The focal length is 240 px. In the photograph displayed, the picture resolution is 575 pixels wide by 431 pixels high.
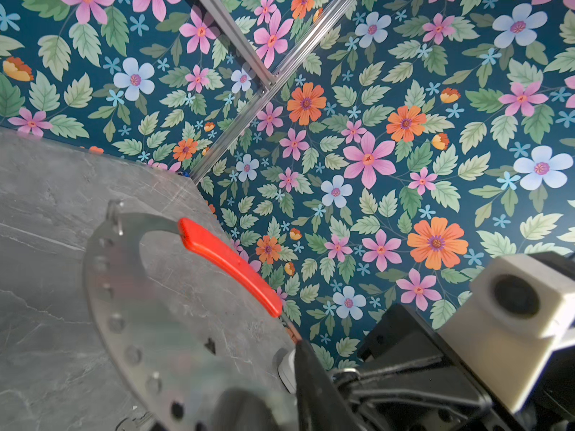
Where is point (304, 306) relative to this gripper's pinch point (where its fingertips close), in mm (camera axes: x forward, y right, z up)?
(657, 60, -209)

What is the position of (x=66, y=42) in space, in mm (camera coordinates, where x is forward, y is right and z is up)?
(367, -377, 277)

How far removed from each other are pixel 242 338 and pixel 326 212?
0.398 meters

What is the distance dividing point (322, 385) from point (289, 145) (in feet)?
2.452

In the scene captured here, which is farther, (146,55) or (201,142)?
(201,142)

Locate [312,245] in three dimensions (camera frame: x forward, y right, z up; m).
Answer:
(0.747, 0.069, -0.086)

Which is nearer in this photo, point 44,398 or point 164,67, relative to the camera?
point 44,398

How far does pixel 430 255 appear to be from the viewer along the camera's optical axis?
0.651 m

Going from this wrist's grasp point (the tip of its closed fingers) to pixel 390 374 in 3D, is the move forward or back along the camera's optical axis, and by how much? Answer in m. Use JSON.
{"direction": "forward", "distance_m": 0.051}

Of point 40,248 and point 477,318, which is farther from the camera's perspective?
point 40,248

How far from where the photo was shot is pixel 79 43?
1.250ft

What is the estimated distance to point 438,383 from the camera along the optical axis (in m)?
0.148

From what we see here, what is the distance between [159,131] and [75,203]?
31.2 cm

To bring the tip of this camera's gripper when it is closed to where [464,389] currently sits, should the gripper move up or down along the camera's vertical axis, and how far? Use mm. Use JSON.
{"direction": "down", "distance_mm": 40}

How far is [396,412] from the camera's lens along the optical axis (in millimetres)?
155

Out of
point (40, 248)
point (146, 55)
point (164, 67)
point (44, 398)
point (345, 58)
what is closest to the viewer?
point (44, 398)

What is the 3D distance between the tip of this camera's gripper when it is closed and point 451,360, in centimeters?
14.4

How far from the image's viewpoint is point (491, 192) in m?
0.617

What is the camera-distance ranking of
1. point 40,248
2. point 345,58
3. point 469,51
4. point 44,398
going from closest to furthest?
1. point 44,398
2. point 40,248
3. point 469,51
4. point 345,58

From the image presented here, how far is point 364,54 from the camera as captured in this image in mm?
713

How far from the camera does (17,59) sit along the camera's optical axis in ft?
1.100

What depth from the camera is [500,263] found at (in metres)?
0.150

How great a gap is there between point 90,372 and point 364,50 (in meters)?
0.883

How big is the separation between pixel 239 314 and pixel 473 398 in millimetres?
488

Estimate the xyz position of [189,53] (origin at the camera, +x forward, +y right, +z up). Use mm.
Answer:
(534, -229, 350)

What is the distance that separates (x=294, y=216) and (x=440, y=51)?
1.748 feet

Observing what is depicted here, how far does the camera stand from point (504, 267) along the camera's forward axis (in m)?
0.149
